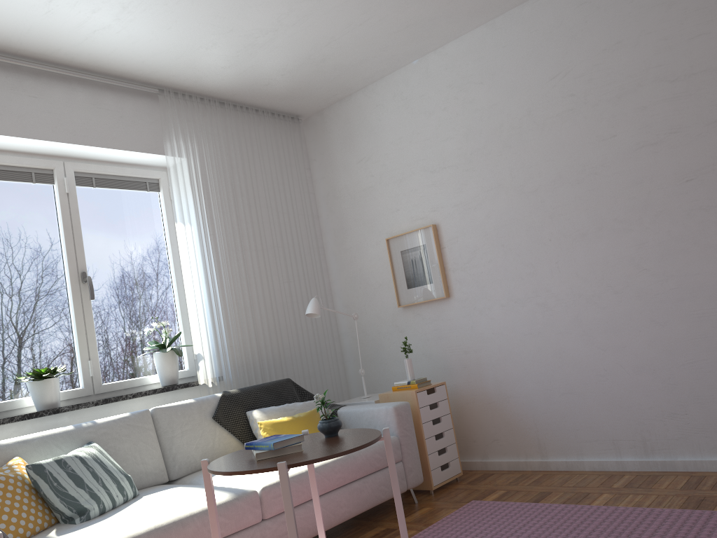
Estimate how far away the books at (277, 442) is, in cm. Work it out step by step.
Endpoints: (245, 448), (304, 436)
Actual size ≈ 21.1 cm
Apparent size = √((304 − 245)² + (448 − 436)²) = 60 px
Focal length ≈ 620 px
Distance from the camera = focal length × actual size ÷ apparent size = 620 × 21.1 ÷ 60 = 218.0 cm
